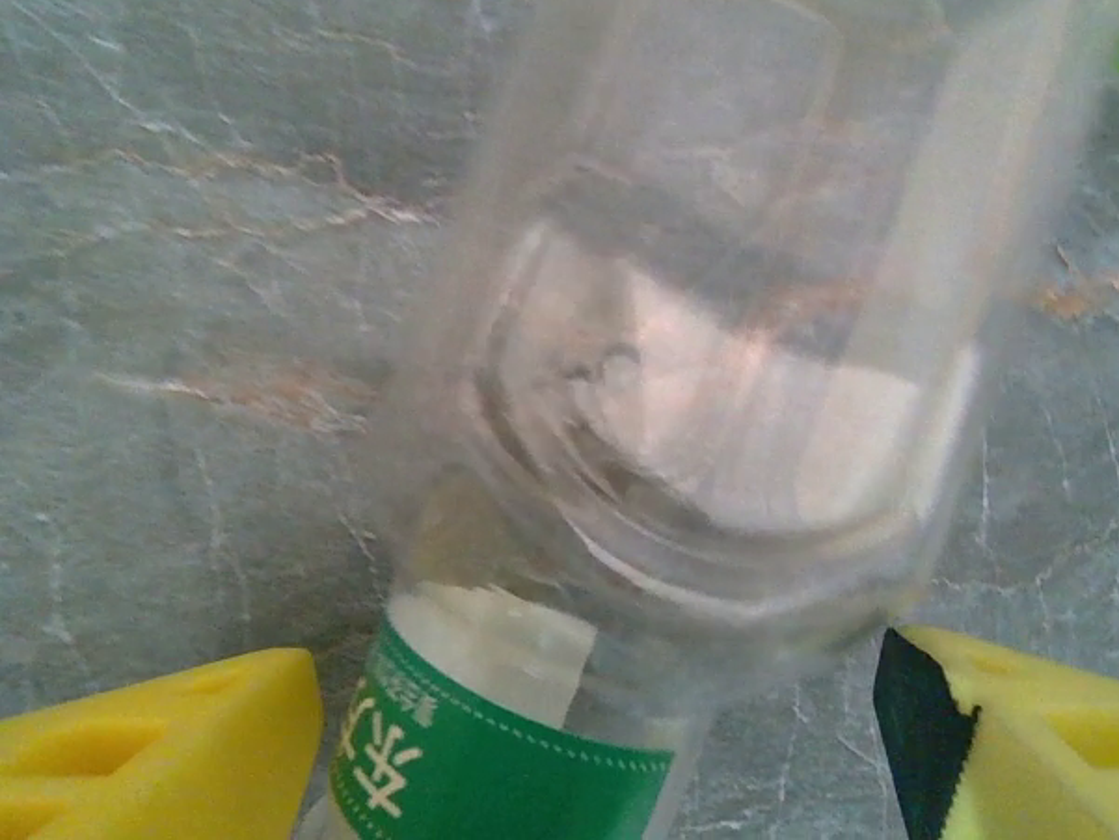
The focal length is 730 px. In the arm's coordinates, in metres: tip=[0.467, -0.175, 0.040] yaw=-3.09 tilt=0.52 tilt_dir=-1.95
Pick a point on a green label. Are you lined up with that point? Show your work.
Green label: at (436, 764)
Spot straight below the gripper: (596, 665)
Offset right in the picture ~ -0.020 m
Offset up in the picture ~ -0.005 m
Picture right, in the arm's axes = (cos(yaw), sin(yaw)) = (cos(-3.09), sin(-3.09)) = (-0.999, -0.052)
Picture up, in the arm's axes = (-sin(yaw), cos(yaw)) = (0.052, -0.999)
Move = offset right * picture right + offset up * picture up = -0.020 * (-0.999, -0.052) + (-0.005) * (0.052, -0.999) = (0.020, 0.006) m
Target = tip + move = (0.467, -0.175) + (0.020, 0.006) = (0.487, -0.169) m
Length of the move = sqrt(0.020**2 + 0.006**2) = 0.021 m
Lined up (within 0.02 m)? 0.021 >= 0.02, so no
